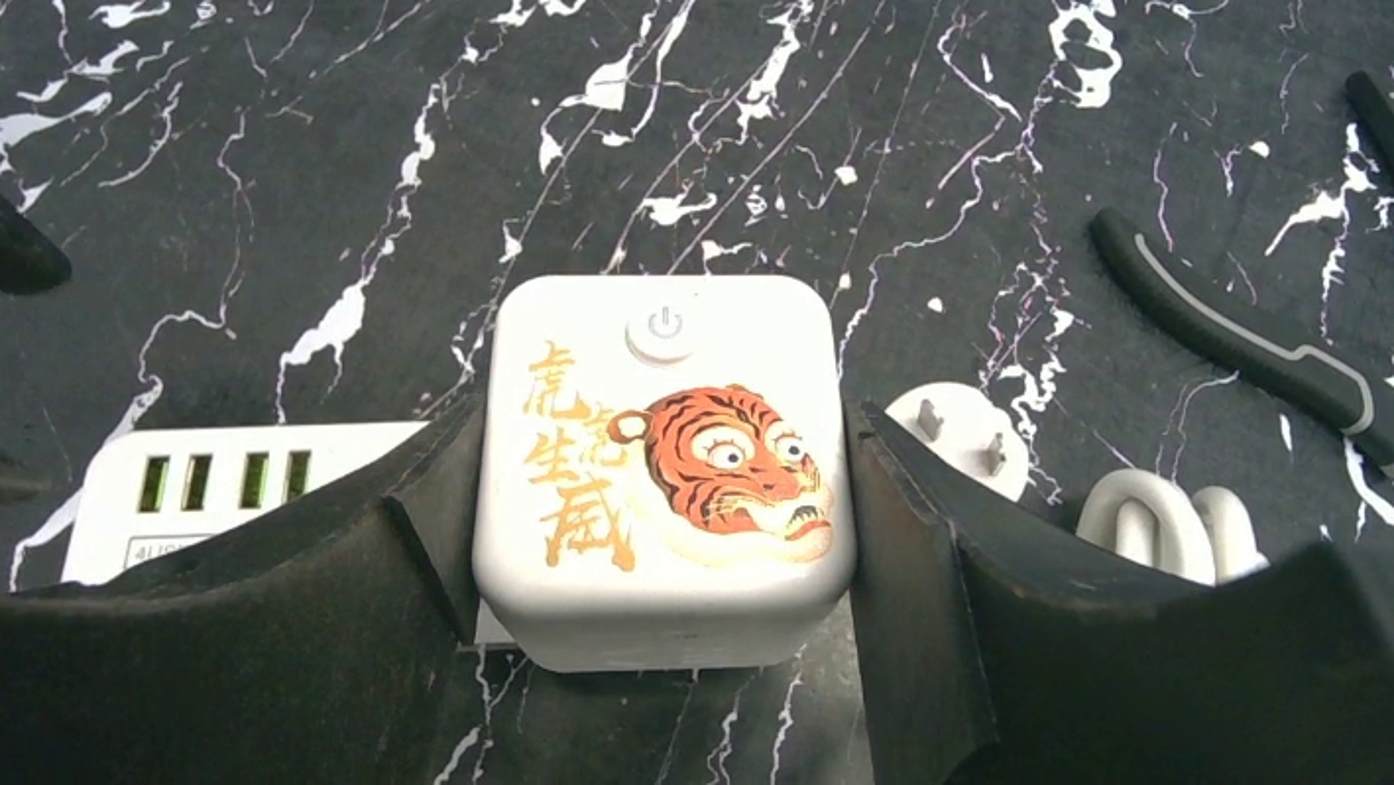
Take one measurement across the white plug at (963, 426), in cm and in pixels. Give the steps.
Actual size ≈ 3.2 cm
Edge pixels: (915, 388), (1028, 479)
Size in the image = √((1028 − 915)² + (479 − 388)²) = 145 px
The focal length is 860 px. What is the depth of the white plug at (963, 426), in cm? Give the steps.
Distance = focal length × actual size ÷ size in the image = 860 × 3.2 ÷ 145 = 19.0 cm
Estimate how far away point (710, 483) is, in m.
0.12
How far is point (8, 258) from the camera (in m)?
0.18
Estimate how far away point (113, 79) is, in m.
0.26
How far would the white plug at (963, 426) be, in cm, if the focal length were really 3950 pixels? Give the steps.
Distance = focal length × actual size ÷ size in the image = 3950 × 3.2 ÷ 145 = 87.2 cm
